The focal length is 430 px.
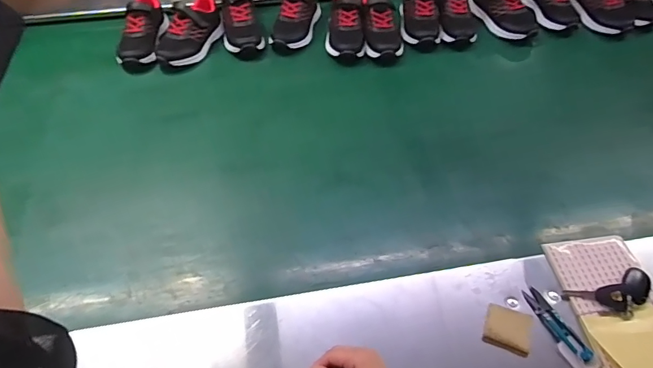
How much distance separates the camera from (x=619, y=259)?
59.3cm

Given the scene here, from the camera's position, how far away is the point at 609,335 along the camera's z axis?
52.9 cm

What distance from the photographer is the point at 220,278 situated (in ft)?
2.003

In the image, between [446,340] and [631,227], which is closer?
[446,340]

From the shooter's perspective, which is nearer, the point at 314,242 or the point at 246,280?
the point at 246,280

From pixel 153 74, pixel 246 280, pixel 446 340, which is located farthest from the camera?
pixel 153 74

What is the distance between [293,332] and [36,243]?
0.385 metres

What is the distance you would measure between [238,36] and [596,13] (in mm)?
815

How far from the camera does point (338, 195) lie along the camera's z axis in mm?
722

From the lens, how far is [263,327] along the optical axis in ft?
1.819

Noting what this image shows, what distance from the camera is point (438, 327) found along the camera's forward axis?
1.784ft

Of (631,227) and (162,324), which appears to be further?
(631,227)

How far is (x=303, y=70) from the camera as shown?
89.0 centimetres

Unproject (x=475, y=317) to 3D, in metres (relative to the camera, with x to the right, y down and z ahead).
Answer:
(0.196, 0.176, 0.551)

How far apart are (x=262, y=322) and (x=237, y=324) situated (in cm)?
3.4

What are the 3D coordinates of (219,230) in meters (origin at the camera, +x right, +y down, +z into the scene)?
(-0.171, 0.075, 0.681)

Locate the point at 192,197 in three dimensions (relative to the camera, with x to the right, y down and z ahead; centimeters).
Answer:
(-22.1, 2.2, 71.1)

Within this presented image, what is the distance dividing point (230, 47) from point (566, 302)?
2.603ft

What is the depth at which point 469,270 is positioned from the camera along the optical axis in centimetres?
59.7

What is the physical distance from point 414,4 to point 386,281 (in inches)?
26.35

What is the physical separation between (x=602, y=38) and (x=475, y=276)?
0.726m

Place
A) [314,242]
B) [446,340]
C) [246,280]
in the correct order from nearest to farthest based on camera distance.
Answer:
[446,340] < [246,280] < [314,242]

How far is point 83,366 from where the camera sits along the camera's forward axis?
1.603 ft
